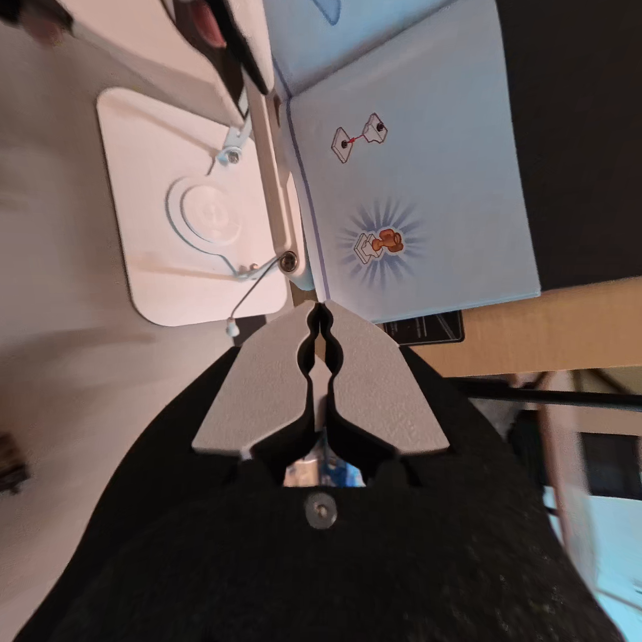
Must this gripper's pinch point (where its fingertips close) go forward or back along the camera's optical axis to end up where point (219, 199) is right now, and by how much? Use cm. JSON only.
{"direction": "forward", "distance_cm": 15.1}

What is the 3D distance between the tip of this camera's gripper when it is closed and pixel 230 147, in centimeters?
25.1

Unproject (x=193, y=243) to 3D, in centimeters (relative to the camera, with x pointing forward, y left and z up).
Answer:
(27.6, 13.1, 8.0)

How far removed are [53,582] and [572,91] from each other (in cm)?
41.1

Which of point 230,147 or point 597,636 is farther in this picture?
point 230,147

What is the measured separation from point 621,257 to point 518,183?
0.163ft

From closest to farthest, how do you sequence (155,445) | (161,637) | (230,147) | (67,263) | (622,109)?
1. (161,637)
2. (155,445)
3. (622,109)
4. (67,263)
5. (230,147)

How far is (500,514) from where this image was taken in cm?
5.2

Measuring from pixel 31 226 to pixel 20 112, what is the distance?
8.9 cm

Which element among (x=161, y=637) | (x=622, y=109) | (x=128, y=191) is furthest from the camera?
(x=128, y=191)

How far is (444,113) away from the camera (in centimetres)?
12.3

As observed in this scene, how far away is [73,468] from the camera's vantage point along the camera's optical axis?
205 mm

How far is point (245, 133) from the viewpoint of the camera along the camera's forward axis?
0.916ft

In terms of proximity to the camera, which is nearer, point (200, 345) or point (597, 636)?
point (597, 636)

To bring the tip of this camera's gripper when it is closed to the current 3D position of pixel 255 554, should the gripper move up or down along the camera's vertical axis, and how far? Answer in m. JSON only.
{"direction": "down", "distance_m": 0.046}

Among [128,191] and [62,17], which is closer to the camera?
[62,17]

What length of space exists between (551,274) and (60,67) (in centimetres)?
38.7

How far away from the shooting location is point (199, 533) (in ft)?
0.152

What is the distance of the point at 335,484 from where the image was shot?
33.6 centimetres

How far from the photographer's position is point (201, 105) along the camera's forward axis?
0.107m

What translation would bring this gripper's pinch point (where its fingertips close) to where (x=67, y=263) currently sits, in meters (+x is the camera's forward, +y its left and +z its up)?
(0.071, 0.203, 0.038)

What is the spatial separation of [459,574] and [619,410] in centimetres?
500.9

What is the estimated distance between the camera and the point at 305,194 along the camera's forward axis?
0.152 metres

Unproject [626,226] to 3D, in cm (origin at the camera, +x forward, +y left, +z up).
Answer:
(10.7, -12.1, 3.8)

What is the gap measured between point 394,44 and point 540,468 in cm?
176.1

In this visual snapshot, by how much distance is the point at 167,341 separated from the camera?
0.257 m

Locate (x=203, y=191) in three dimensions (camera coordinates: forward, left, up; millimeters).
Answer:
(284, 124, 137)
